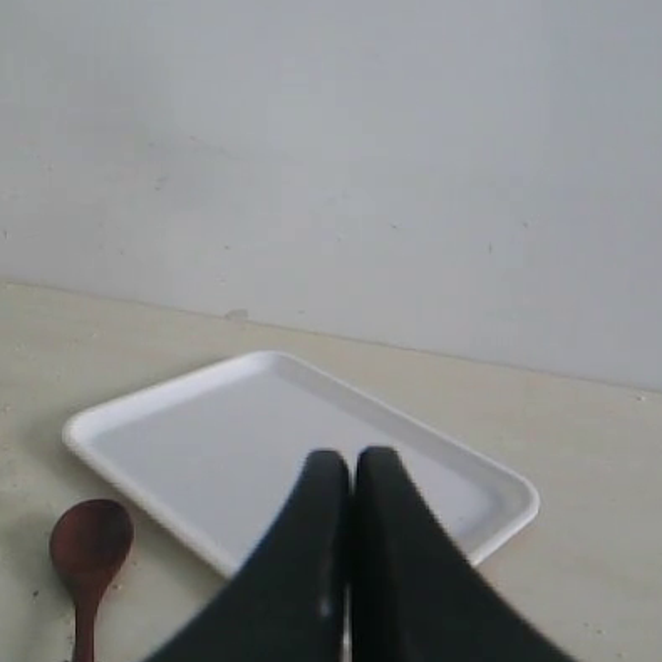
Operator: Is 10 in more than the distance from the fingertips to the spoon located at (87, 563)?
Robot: No.
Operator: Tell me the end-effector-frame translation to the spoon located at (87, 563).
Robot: Left 5.2 in, down 8.0 in, forward 9.5 in.
